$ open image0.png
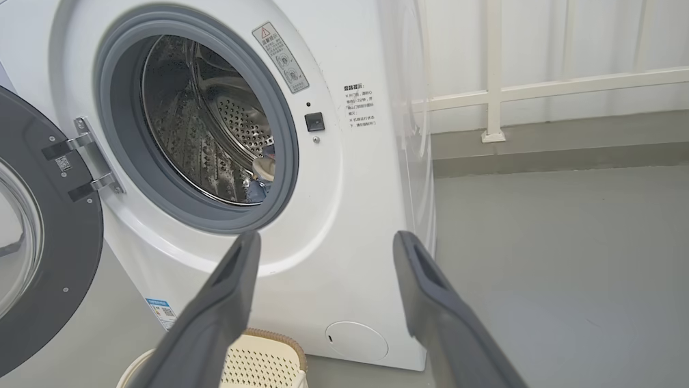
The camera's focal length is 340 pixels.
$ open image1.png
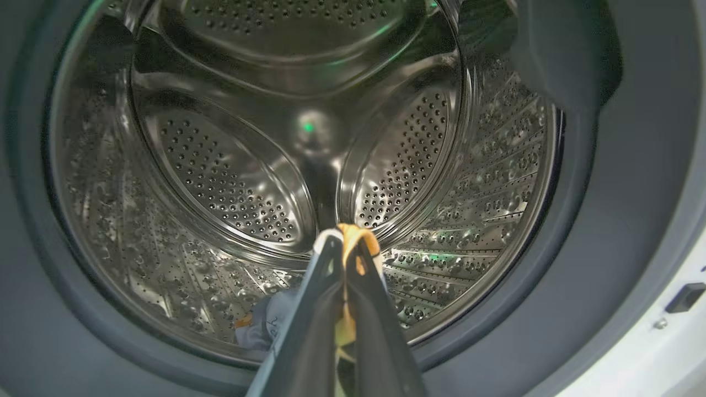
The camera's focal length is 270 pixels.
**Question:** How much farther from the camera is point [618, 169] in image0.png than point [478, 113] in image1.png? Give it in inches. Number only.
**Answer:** 23.7

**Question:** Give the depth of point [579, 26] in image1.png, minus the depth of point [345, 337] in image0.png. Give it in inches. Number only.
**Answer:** -17.7

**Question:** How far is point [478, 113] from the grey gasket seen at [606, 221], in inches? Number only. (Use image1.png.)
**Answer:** 11.1

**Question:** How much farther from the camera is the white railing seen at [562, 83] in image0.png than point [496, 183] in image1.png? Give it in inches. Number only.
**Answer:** 26.4

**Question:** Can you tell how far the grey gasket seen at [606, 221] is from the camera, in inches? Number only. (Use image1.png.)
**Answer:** 5.8

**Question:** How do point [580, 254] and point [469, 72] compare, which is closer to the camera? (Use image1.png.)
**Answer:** point [580, 254]

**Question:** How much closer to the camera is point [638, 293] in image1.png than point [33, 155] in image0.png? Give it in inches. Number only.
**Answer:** 12.3

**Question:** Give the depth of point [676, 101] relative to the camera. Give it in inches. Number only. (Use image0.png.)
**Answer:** 42.0

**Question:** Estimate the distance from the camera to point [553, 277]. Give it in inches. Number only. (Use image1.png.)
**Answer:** 7.2

